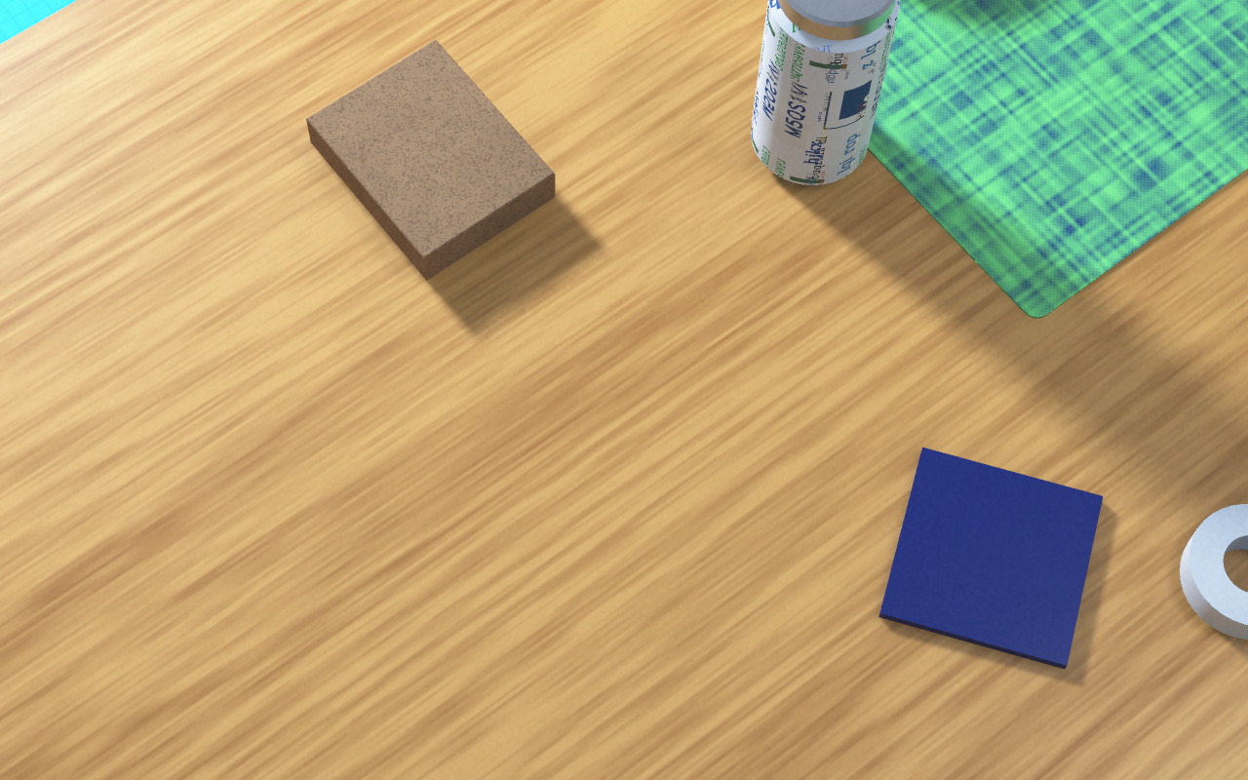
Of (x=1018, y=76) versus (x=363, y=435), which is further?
(x=1018, y=76)

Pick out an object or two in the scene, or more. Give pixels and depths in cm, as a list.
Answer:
- box (431, 159): 118.2 cm

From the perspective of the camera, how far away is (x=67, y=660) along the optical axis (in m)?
1.08

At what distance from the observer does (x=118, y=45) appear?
124.1cm

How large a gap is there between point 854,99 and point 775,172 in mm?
85

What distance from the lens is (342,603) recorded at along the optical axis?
1097 mm

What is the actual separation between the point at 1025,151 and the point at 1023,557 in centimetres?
24.7

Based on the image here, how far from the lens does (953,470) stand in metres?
1.13

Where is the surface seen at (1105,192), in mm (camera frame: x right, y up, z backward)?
(267, 110, -1211)

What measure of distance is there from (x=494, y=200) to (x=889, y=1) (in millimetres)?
239

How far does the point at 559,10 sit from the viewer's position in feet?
4.13

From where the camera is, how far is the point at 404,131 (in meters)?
1.19

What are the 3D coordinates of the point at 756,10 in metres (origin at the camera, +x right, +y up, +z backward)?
(0.076, 0.220, -1.261)

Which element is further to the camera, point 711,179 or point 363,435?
point 711,179

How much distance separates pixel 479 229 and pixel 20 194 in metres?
0.26

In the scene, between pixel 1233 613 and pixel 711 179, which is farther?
pixel 711 179

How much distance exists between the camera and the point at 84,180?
120.1cm

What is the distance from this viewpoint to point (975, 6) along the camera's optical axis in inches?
49.77
